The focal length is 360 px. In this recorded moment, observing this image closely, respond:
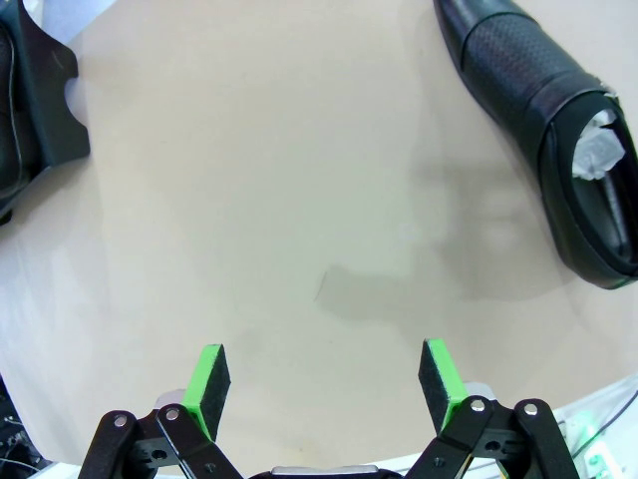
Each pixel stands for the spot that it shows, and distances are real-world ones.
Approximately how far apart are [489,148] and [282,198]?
17.6 cm

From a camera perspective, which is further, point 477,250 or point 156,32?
point 156,32

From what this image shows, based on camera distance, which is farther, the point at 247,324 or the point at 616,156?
the point at 247,324

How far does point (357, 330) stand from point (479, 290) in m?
0.107

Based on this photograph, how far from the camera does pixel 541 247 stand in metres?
0.254

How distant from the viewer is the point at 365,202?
0.938 feet

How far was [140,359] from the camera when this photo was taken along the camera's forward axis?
14.16 inches

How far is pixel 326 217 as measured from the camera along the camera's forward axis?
0.295 meters

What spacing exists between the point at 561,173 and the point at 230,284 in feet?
0.906

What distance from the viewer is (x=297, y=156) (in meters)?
0.296

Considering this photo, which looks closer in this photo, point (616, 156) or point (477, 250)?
point (616, 156)

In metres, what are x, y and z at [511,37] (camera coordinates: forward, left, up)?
(0.194, -0.132, 0.144)

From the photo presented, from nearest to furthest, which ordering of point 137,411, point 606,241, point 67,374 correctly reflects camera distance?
point 606,241, point 137,411, point 67,374

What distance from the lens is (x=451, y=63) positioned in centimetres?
25.7

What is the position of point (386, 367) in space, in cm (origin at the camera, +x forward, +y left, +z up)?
(29.4, -5.7, -10.3)

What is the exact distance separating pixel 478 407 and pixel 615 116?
0.638ft

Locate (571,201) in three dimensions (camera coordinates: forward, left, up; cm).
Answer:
(17.2, -14.6, 2.7)

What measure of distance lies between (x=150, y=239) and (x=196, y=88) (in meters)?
0.158

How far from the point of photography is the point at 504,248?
26.2 cm

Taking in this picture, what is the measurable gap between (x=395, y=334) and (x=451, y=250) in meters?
0.082

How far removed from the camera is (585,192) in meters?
0.180

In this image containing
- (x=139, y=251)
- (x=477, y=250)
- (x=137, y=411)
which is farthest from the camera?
(x=137, y=411)

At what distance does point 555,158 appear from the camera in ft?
0.568
